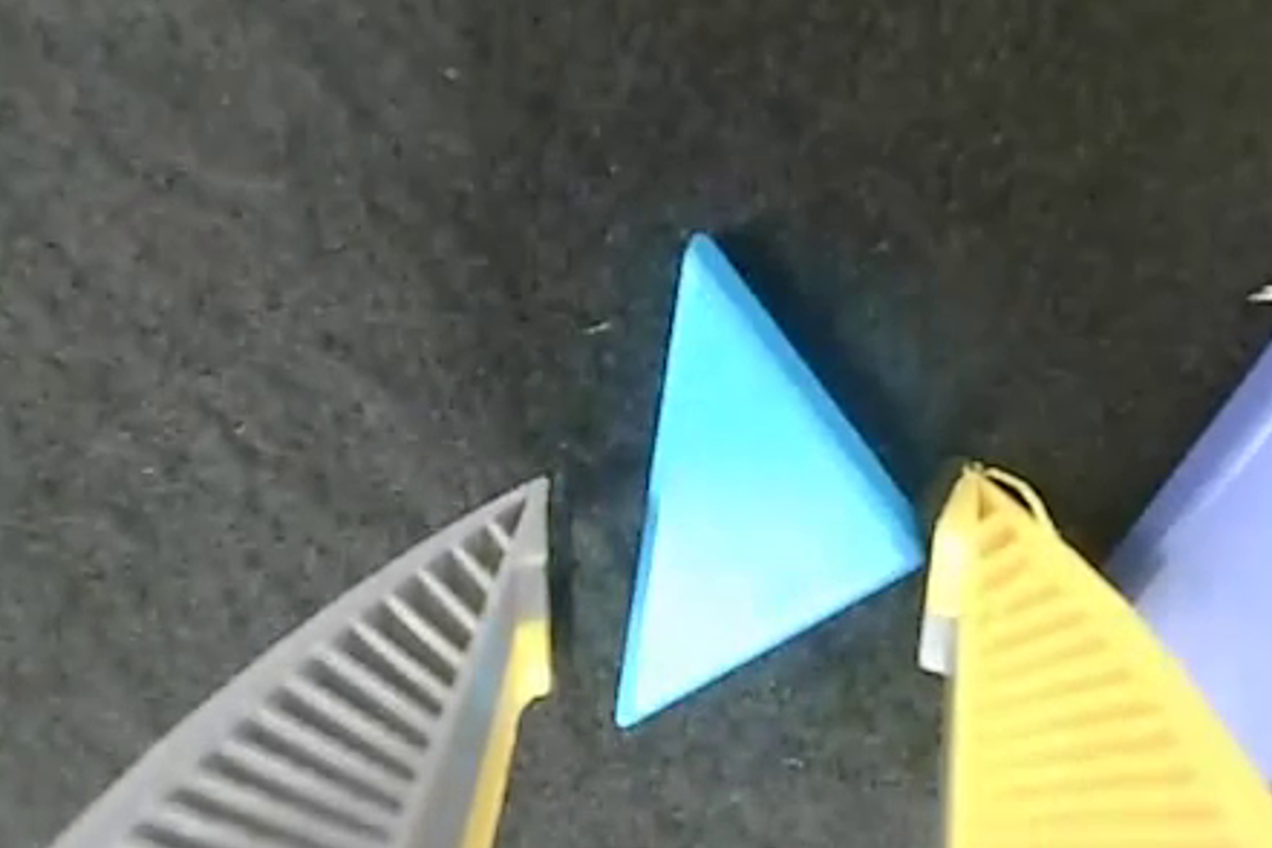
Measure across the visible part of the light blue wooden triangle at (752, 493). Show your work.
Real size ≈ 2.3 cm
Endpoints: (646, 478), (912, 517)
Apparent size = √((912 − 646)² + (517 − 478)²) = 269 px
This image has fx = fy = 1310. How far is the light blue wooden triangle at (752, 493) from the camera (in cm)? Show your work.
Distance from the camera = focal length × real size ÷ apparent size = 1310 × 2.3 ÷ 269 = 11.2 cm
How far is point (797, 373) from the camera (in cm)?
10.9
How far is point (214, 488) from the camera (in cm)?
12.8
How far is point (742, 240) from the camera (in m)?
0.109
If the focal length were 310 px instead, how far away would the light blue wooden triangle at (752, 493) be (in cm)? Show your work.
Distance from the camera = focal length × real size ÷ apparent size = 310 × 2.3 ÷ 269 = 2.7 cm
